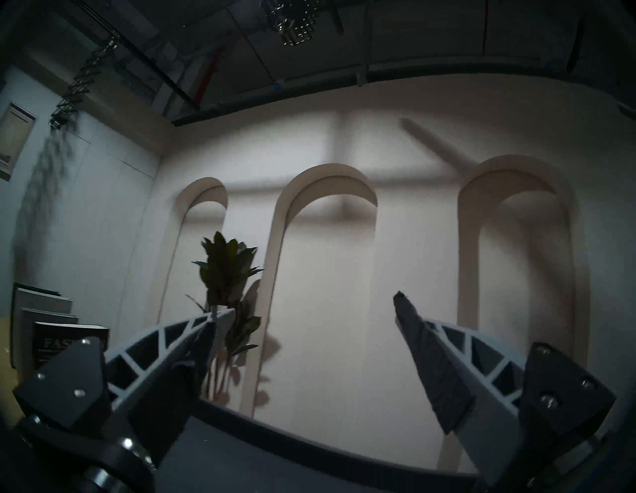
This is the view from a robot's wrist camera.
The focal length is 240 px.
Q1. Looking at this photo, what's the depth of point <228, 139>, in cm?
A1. 235.9cm

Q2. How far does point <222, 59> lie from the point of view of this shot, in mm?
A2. 3600mm

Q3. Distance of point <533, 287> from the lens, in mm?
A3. 1286mm

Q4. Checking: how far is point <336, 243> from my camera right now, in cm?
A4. 184.3cm

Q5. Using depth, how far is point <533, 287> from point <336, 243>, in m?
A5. 1.332m

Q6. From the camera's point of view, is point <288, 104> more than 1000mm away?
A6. yes

